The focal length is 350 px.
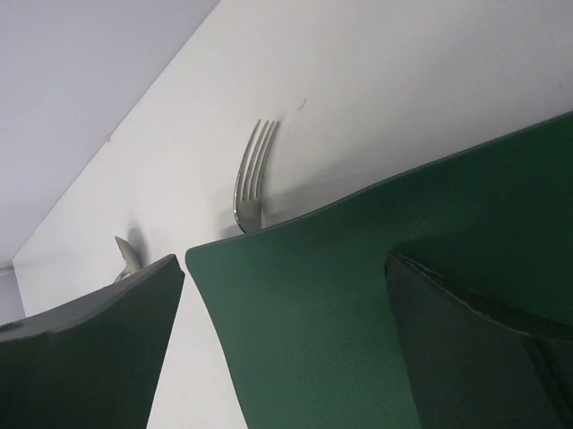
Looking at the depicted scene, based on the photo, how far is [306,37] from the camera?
0.561 ft

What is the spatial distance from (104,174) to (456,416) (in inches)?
15.01

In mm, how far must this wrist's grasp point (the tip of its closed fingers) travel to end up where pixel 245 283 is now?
61

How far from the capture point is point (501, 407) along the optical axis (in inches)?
2.78

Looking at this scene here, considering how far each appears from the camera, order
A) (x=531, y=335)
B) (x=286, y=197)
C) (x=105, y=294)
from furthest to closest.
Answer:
(x=286, y=197) → (x=105, y=294) → (x=531, y=335)

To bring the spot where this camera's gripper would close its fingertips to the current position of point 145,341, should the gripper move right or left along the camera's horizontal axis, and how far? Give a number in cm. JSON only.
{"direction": "left", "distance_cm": 4.4}

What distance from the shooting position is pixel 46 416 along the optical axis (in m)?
0.069

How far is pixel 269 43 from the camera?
188 mm

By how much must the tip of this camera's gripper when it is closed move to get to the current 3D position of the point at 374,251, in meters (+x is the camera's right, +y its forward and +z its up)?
(0.039, 0.002, 0.004)

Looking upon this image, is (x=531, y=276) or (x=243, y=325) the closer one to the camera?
(x=531, y=276)

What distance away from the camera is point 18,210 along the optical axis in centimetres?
48.7

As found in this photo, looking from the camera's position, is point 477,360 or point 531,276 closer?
point 477,360

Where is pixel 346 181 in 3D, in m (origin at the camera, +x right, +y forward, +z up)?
(0.028, 0.168, 0.018)

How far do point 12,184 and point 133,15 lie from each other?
30.1 centimetres

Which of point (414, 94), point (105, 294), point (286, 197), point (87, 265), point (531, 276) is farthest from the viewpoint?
point (87, 265)

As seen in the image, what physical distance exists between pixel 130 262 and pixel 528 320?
0.313 meters

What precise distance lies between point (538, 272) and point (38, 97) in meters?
0.312

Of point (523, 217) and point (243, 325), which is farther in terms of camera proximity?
point (243, 325)

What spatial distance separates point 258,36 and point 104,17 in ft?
0.285

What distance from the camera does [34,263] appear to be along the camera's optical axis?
659 millimetres

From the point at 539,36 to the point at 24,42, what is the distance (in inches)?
9.72

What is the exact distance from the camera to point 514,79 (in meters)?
0.117

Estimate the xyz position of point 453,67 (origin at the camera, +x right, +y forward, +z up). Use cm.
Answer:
(6.2, 12.9, 5.7)

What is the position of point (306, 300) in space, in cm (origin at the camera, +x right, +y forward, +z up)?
(1.0, 18.2, -4.2)

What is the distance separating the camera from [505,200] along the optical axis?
118mm

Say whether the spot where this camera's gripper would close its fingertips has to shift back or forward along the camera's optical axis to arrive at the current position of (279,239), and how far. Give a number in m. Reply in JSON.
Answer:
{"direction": "forward", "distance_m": 0.030}

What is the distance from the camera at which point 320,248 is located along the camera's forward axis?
16.7 cm
